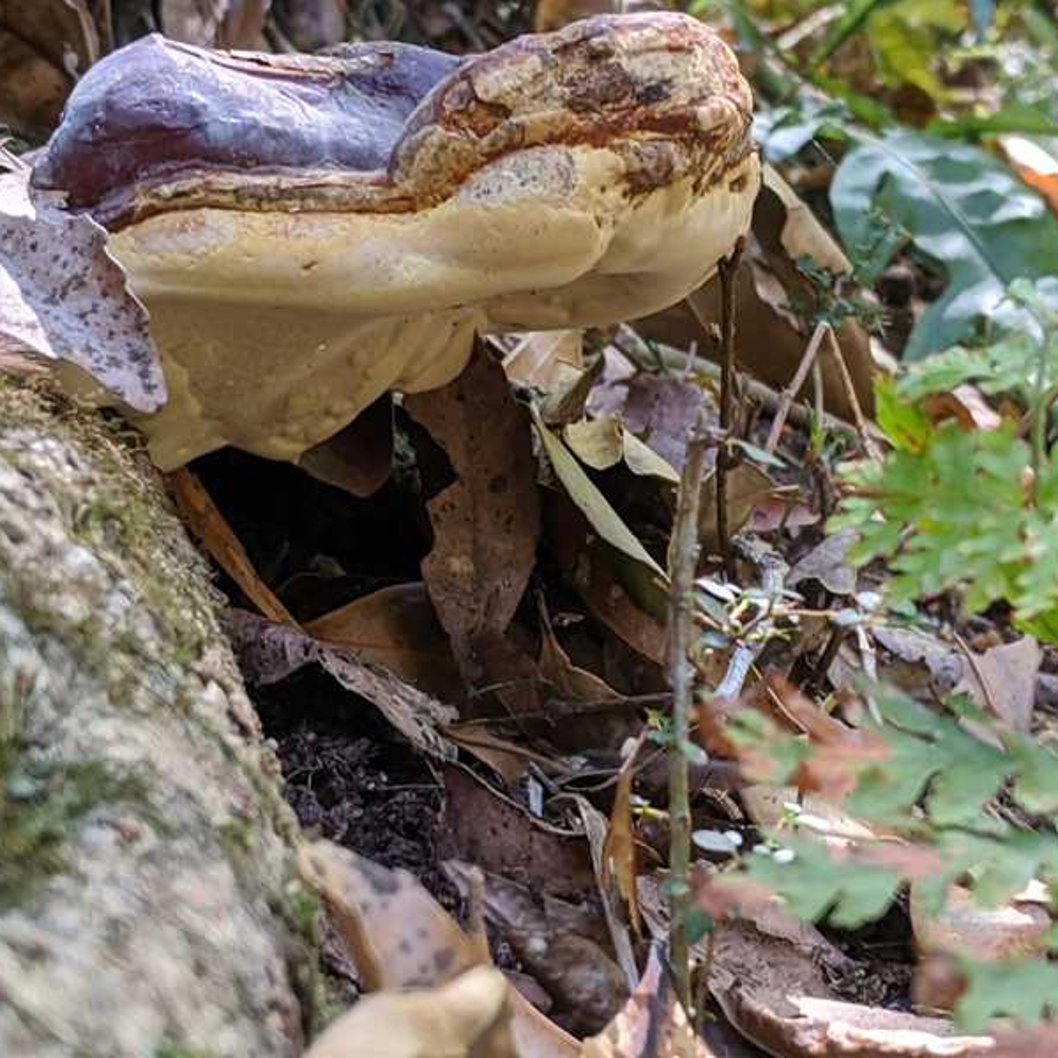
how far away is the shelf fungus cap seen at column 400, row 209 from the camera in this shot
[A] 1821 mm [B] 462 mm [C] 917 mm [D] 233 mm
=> [B] 462 mm
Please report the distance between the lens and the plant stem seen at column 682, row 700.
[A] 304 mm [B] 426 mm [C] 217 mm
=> [B] 426 mm
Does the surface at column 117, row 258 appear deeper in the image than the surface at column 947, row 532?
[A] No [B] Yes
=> [B] Yes
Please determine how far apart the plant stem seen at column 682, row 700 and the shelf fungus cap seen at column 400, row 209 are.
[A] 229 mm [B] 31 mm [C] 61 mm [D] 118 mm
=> [D] 118 mm
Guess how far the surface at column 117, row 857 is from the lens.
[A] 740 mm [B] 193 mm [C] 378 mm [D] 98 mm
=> [C] 378 mm
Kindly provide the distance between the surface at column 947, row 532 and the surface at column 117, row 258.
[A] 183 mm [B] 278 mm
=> [A] 183 mm
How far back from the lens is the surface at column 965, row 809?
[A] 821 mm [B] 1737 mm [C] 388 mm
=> [C] 388 mm
